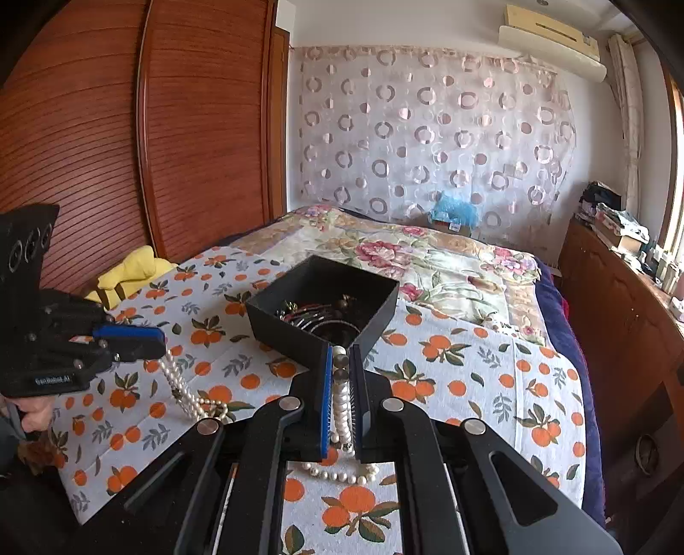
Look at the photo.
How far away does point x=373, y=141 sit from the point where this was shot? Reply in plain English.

Around 183.5 cm.

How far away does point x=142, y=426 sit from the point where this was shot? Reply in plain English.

Around 18.2 cm.

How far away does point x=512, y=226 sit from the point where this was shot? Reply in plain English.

Around 166.7 cm.

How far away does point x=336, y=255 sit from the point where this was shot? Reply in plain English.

Around 111.9 cm.

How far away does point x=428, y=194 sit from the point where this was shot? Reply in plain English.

Around 189.6 cm.

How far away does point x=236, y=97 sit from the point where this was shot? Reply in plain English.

Around 90.9 cm.

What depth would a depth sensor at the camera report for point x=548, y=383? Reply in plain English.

About 23.0 cm from the camera.

